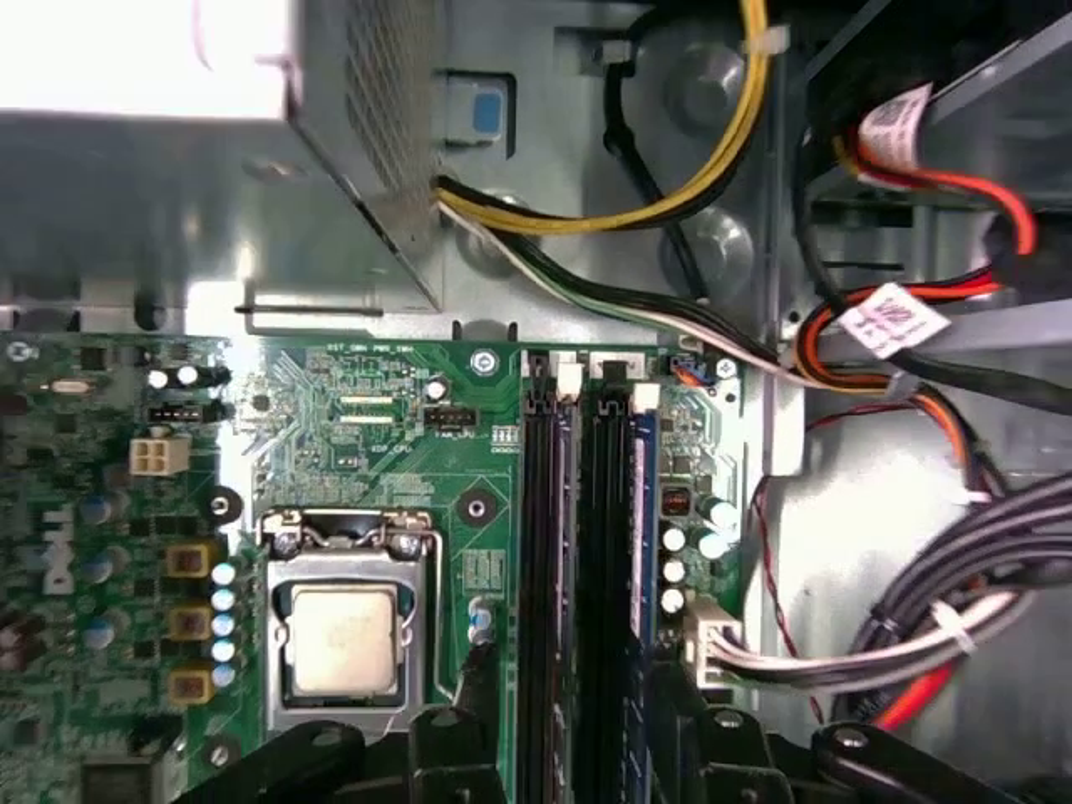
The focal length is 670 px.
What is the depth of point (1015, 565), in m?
0.150
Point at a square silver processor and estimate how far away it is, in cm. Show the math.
Pixel: (340, 623)
Opposite edges: (341, 585), (341, 695)
Apparent size = 695 - 585 = 110 px
True size ≈ 3.3 cm
Depth = focal length · true size / apparent size = 670 · 3.3 / 110 = 20.1 cm
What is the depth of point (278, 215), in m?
0.087
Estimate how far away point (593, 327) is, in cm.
20.7
